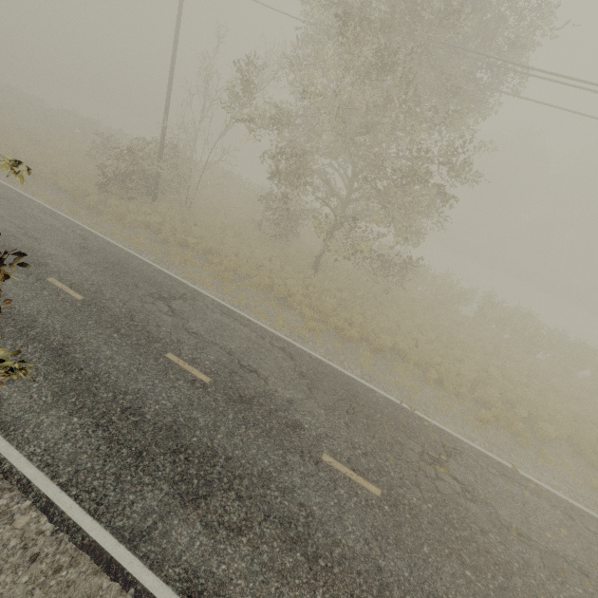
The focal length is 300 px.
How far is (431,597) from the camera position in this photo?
5.51 metres

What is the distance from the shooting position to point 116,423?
648 cm

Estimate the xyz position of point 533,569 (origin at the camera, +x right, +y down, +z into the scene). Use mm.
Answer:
(5067, 5851, 6526)

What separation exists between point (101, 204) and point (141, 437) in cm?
1537

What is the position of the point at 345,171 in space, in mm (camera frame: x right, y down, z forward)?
(2451, -6641, 15863)

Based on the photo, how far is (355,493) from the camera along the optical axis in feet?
22.2

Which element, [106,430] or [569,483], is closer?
[106,430]

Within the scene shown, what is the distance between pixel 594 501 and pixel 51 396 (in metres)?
15.1

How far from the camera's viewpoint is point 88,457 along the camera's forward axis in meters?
5.81

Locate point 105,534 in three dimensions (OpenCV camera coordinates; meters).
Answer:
(-3.16, 3.86, 4.95)

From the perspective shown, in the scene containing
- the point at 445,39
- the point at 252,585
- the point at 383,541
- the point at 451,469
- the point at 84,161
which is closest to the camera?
the point at 252,585

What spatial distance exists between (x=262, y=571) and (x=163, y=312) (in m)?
7.54

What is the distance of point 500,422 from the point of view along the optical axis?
35.8ft

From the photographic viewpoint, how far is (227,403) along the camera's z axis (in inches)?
305

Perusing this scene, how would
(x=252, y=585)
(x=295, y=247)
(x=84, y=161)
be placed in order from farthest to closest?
(x=84, y=161)
(x=295, y=247)
(x=252, y=585)

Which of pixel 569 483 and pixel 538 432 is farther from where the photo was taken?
pixel 538 432
